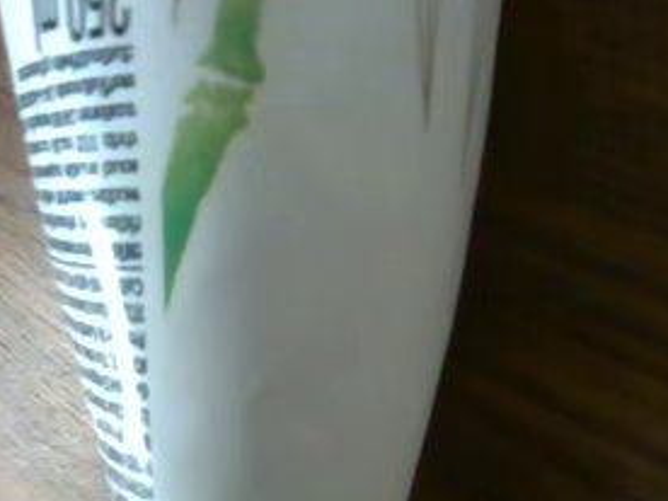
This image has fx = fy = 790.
Could you figure out which of the point at [485, 303] and the point at [6, 250] is farther away?
Farther: the point at [6, 250]

between the point at [579, 158] and the point at [274, 400] which is further from camera
The point at [579, 158] lies farther out.

From the viewpoint of this shot, is the point at [519, 306] under 150 mm away? Reply YES or NO.
YES.

Give me the range from the camera to the point at [591, 311]. Report lengths in millimeters.
91 mm, roughly.

How much distance separates the camera from the point at [216, 417] (millimeters)?
59 mm or so.

Straight-line distance, the point at [591, 311] to the point at [519, 306] (millimeters)?
Close to 8 mm.

